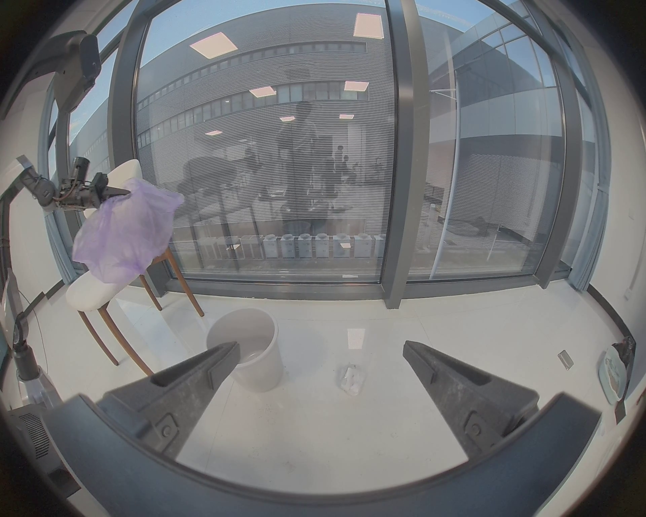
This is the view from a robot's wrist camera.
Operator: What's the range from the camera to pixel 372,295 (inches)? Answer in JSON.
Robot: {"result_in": 33.2}
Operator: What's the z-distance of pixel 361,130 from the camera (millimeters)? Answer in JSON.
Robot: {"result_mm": 575}
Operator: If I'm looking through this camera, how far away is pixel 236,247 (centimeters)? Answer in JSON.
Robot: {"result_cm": 82.5}
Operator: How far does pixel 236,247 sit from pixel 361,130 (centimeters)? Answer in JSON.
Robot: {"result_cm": 78.3}
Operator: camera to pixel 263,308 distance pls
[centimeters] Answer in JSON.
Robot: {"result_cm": 81.4}
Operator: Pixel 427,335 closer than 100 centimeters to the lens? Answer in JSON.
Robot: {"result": true}
